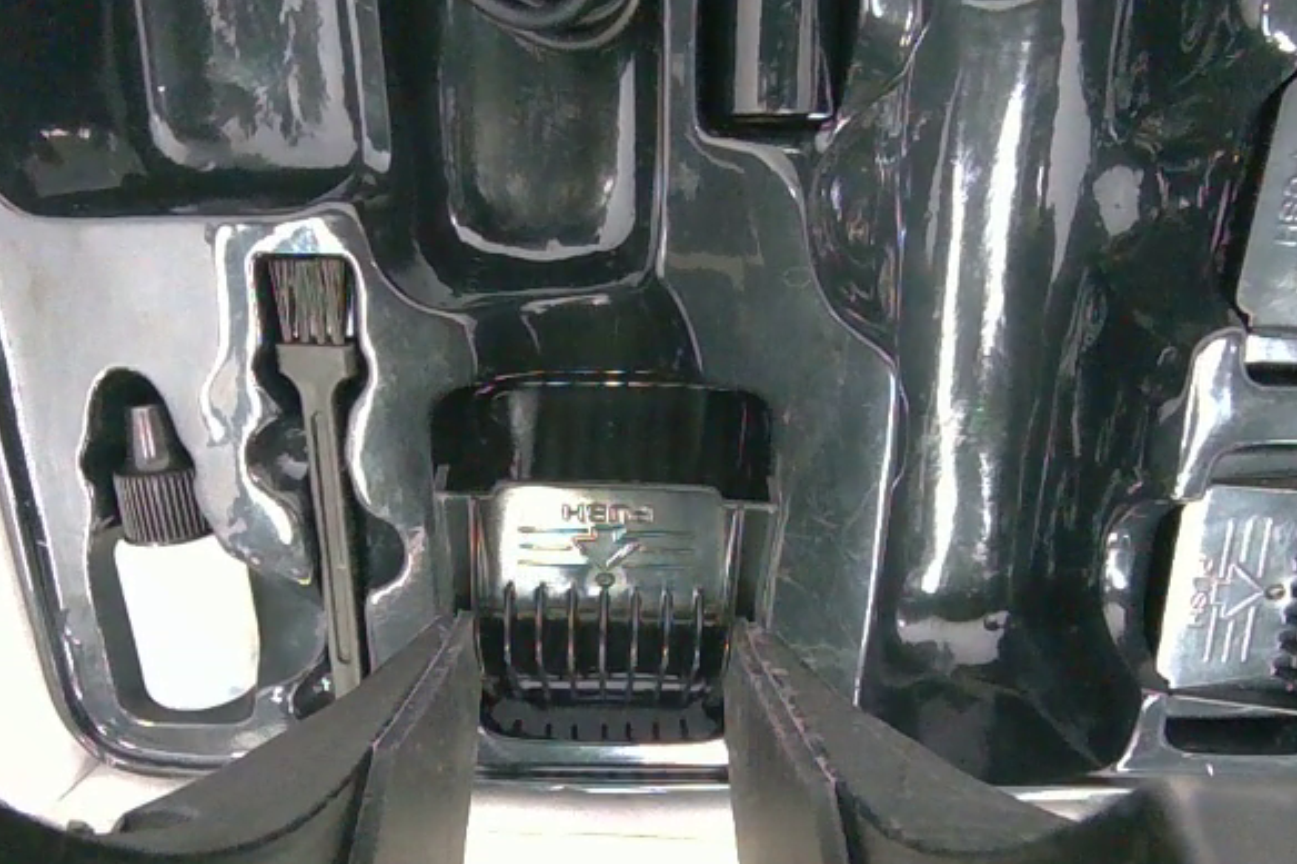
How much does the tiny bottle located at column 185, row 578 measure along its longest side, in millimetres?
about 53mm
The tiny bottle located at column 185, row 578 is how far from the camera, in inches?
about 6.2in
